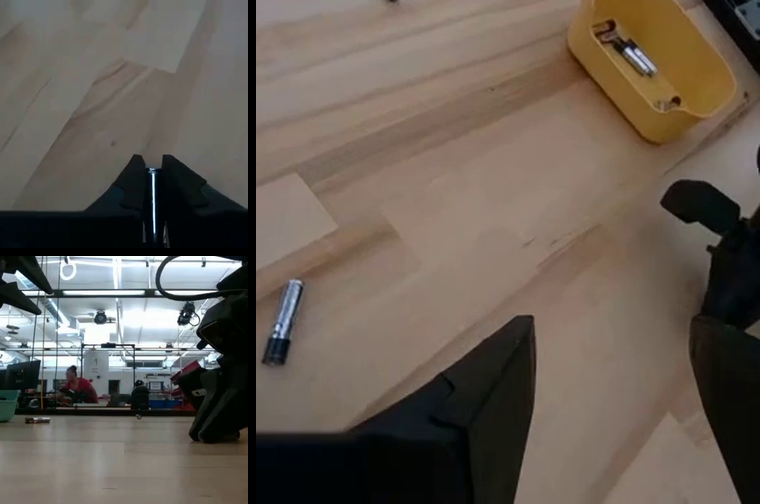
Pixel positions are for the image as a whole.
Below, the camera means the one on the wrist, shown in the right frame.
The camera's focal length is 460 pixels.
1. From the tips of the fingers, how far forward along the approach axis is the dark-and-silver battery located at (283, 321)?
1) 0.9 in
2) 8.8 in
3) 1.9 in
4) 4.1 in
4
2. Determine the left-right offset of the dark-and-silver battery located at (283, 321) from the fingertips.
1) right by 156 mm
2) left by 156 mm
2
